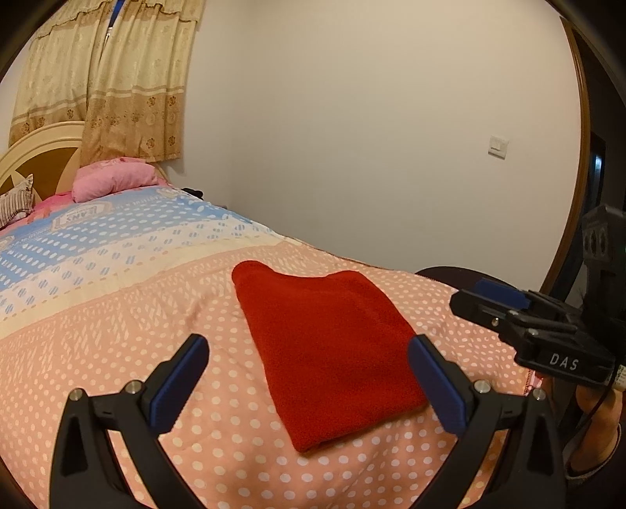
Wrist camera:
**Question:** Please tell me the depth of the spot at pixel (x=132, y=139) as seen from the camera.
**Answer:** Its depth is about 120.8 centimeters.

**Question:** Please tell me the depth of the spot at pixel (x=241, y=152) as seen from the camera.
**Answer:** Its depth is about 182.6 centimeters.

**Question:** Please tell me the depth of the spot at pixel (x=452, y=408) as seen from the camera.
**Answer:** Its depth is about 6.3 centimeters.

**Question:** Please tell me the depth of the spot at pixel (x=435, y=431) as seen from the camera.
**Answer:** Its depth is about 20.7 centimeters.

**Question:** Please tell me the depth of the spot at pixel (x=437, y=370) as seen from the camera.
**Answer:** Its depth is about 8.1 centimeters.

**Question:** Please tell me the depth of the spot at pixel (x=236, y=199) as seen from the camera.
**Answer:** Its depth is about 206.3 centimeters.

